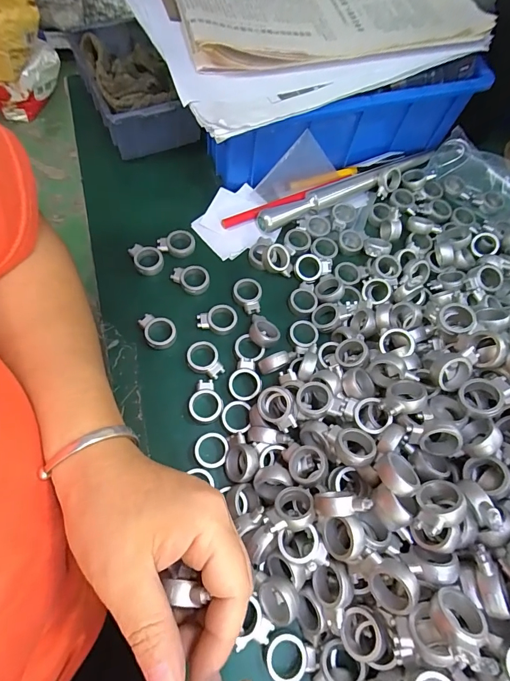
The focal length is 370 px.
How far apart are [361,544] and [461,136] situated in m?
0.429

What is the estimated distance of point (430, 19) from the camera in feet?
1.138

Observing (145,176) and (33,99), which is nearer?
(145,176)

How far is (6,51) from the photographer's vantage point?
141.6 centimetres

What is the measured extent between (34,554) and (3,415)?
0.244ft

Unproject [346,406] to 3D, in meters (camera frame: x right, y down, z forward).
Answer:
(0.065, 0.047, 0.265)

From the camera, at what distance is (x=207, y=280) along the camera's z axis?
33.9cm

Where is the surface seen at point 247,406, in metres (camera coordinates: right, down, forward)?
(-0.006, 0.052, 0.295)

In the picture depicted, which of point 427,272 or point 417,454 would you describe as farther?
point 427,272

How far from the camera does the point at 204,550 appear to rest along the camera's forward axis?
0.559 ft

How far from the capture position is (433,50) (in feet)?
1.114

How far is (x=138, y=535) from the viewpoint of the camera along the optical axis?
16.8 cm

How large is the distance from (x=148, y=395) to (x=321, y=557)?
0.172 m

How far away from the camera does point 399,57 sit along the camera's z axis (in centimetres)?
33.8

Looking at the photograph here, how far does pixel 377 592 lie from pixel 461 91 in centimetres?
43.8

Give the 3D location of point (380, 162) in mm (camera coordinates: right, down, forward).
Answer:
(135, -190, 400)

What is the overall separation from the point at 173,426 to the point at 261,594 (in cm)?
12.9

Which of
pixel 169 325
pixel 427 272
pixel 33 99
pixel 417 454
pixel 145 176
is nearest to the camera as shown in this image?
pixel 417 454

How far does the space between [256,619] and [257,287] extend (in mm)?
246

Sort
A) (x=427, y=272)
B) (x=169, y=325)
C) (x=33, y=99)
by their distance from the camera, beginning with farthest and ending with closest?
(x=33, y=99)
(x=427, y=272)
(x=169, y=325)

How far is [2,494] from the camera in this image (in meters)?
0.171

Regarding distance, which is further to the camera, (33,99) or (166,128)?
(33,99)

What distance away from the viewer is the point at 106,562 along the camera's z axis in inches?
6.40
